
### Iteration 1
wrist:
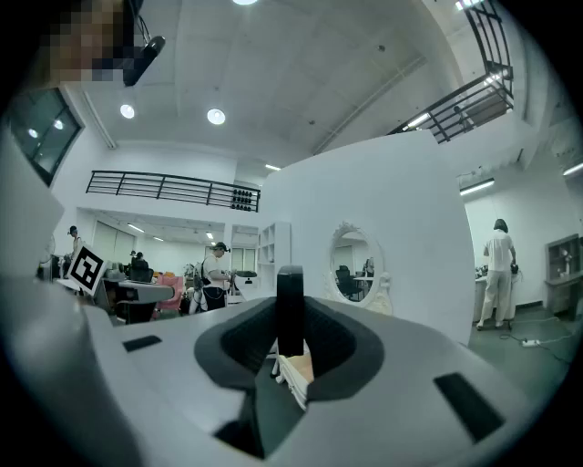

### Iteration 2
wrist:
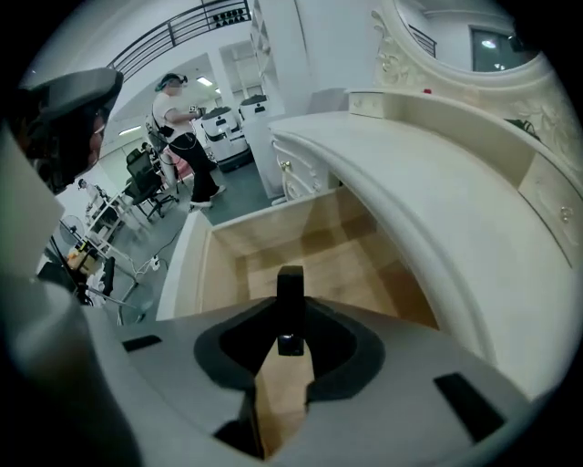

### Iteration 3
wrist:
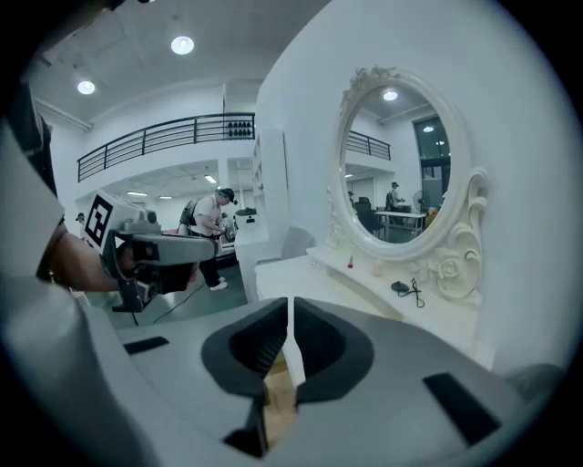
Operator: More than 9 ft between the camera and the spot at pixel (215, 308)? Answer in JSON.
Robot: {"result": false}
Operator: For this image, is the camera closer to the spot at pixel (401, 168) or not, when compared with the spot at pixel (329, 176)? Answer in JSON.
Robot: {"result": true}
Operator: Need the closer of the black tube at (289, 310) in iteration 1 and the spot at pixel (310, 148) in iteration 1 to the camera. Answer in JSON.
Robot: {"result": "black tube at (289, 310) in iteration 1"}
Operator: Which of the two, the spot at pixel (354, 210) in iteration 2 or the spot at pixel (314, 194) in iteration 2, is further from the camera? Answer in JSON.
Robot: {"result": "spot at pixel (354, 210) in iteration 2"}
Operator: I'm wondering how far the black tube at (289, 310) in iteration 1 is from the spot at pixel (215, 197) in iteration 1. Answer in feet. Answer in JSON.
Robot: {"result_ft": 14.8}
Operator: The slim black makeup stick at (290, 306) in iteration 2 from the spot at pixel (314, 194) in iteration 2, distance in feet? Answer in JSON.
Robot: {"result_ft": 0.5}
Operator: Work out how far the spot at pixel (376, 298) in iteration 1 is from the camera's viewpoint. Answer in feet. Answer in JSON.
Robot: {"result_ft": 2.6}
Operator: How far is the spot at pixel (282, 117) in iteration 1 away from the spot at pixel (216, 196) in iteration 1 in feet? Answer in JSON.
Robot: {"result_ft": 11.4}
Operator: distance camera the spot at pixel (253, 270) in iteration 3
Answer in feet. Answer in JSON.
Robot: {"result_ft": 4.6}
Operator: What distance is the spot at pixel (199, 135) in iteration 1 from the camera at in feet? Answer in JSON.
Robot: {"result_ft": 12.2}
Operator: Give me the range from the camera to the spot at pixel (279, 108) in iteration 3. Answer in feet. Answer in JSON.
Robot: {"result_ft": 4.2}
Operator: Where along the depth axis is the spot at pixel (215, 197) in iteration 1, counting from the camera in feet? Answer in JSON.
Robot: {"result_ft": 12.6}
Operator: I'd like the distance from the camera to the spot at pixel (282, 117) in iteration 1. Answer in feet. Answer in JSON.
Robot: {"result_ft": 13.1}
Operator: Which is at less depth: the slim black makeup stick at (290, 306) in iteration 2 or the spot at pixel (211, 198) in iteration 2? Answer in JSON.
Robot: {"result": "slim black makeup stick at (290, 306) in iteration 2"}
